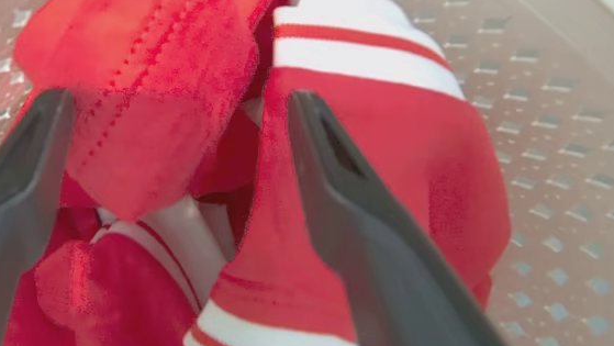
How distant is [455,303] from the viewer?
0.251ft

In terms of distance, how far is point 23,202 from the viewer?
0.252 ft

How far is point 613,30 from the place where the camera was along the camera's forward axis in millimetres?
137

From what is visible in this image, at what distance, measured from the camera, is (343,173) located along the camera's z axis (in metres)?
0.093

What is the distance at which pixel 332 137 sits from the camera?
9.8cm

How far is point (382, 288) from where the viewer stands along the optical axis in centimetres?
8.0

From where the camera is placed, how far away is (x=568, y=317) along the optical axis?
0.677ft

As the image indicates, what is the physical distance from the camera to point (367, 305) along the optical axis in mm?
82

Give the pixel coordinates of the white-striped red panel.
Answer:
(374,138)

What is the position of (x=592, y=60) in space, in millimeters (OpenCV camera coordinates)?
(68, -28, 147)
